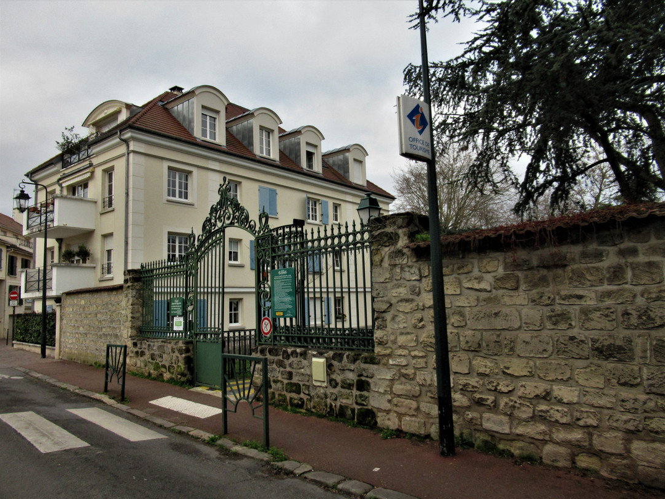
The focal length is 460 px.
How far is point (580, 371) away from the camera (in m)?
4.40

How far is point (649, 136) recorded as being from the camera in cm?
937

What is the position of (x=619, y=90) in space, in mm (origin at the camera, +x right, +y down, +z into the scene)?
(5006, -2773, 8082)

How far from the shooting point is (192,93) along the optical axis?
20.4 meters

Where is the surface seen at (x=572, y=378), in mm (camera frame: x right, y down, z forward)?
(2304, 1241, 4447)

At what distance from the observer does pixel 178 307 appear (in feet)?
33.9

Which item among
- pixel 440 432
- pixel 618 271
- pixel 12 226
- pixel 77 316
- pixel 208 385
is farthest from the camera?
pixel 12 226

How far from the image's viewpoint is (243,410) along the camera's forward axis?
304 inches

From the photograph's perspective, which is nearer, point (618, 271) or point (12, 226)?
point (618, 271)

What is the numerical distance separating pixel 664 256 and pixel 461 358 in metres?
2.24

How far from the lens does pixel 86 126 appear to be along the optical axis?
22.0 meters

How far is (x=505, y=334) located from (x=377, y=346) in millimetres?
1749

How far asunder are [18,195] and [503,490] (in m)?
20.6

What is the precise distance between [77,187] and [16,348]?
27.6 feet

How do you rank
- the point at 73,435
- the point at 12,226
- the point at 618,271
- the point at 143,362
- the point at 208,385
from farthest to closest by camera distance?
the point at 12,226
the point at 143,362
the point at 208,385
the point at 73,435
the point at 618,271

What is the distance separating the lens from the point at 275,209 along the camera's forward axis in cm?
2256

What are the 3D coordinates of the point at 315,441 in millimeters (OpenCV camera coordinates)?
(-211, 2422, 5851)

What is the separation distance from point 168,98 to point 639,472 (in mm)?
23963

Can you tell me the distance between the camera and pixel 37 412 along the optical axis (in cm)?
810

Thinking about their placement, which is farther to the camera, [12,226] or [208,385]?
[12,226]

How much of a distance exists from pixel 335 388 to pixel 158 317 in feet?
21.0

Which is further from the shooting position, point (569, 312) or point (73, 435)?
point (73, 435)

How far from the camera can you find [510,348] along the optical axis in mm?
4904
